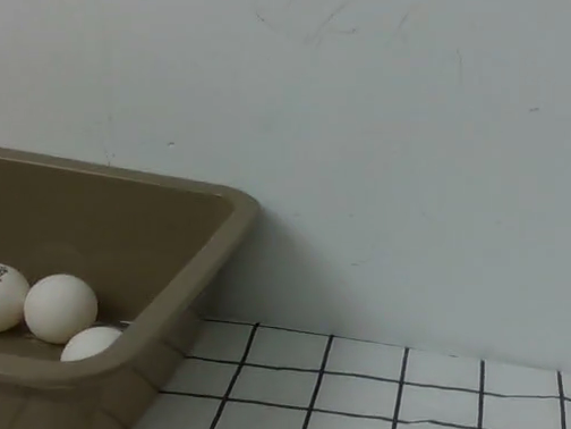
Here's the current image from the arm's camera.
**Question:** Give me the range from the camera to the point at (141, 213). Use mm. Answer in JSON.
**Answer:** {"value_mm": 636}

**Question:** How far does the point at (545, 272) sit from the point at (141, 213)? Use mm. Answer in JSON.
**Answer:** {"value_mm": 245}

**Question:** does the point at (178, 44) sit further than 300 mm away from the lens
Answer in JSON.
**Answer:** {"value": true}

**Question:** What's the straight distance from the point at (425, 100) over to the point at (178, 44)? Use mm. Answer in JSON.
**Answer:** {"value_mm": 146}

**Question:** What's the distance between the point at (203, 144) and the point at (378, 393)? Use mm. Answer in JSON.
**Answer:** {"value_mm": 181}

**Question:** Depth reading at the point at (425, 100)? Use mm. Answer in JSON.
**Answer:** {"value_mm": 579}

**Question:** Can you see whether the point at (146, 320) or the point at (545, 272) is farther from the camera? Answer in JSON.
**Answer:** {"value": "point at (545, 272)"}

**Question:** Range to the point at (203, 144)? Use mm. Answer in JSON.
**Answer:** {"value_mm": 629}

